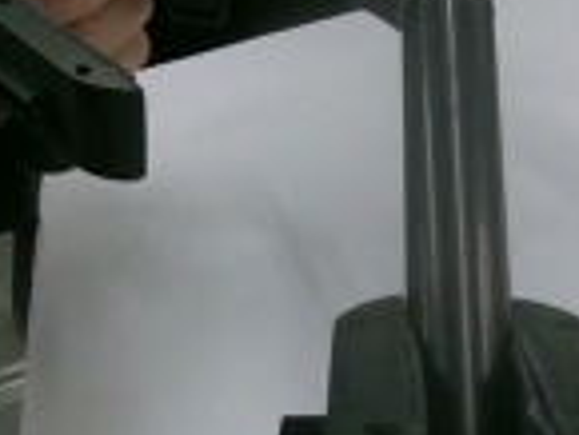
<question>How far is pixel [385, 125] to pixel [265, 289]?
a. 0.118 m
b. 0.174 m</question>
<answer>a. 0.118 m</answer>
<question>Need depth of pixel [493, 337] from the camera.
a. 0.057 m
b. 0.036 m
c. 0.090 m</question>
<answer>c. 0.090 m</answer>
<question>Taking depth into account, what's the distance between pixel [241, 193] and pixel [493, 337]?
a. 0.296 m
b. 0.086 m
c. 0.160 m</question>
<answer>a. 0.296 m</answer>
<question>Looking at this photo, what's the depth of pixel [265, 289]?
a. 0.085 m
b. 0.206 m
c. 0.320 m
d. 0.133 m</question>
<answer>c. 0.320 m</answer>
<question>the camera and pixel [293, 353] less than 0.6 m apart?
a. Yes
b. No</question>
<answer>a. Yes</answer>
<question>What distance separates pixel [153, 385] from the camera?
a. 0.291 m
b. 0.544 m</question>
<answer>a. 0.291 m</answer>
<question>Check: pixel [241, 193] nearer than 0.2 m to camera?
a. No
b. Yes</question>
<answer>a. No</answer>
